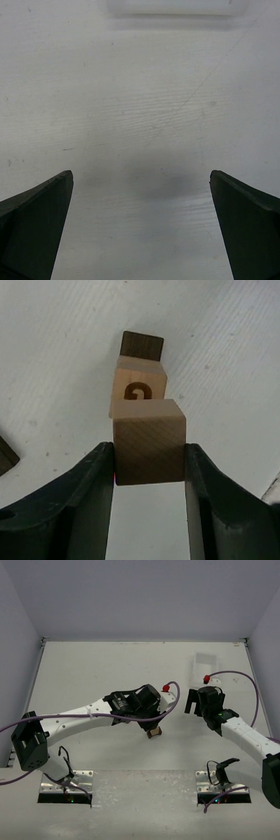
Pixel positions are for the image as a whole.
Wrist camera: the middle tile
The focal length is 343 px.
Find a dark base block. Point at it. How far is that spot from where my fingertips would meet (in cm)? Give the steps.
Where the fingertips would meet: at (146, 467), depth ≈ 14.8 cm
Dark base block: at (143, 343), depth ≈ 24.5 cm
Forward = object depth - fingertip depth = 24.5 - 14.8 = 9.7 cm
Right of the fingertips ≈ -0.8 cm
Down from the fingertips ≈ -7.3 cm
Total distance = √(forward² + right² + down²) = √(9.7² + (-0.8)² + (-7.3)²) = 12.2 cm
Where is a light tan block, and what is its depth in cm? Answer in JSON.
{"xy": [149, 427], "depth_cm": 14.0}
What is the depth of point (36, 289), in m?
0.260
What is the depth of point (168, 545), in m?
0.317
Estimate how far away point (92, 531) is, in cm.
10.4
